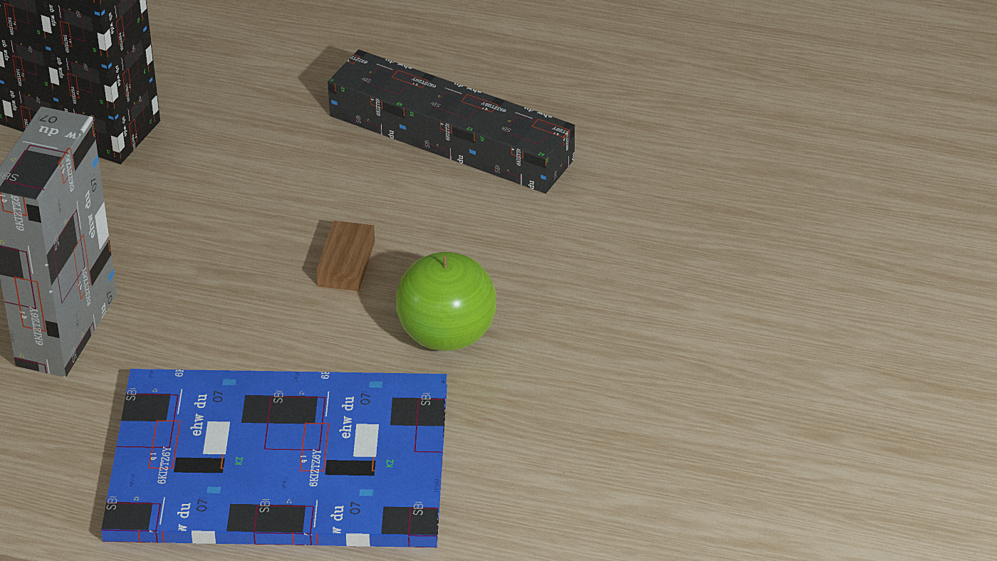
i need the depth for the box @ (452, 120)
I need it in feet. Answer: 7.1 ft
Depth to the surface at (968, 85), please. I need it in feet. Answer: 7.4 ft
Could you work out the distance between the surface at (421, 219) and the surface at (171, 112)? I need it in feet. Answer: 0.8 ft
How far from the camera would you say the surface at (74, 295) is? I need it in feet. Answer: 6.6 ft
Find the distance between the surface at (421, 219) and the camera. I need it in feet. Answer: 7.0 ft
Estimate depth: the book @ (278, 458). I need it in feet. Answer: 6.4 ft
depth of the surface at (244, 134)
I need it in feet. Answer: 7.3 ft
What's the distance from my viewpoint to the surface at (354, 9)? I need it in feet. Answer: 7.7 ft
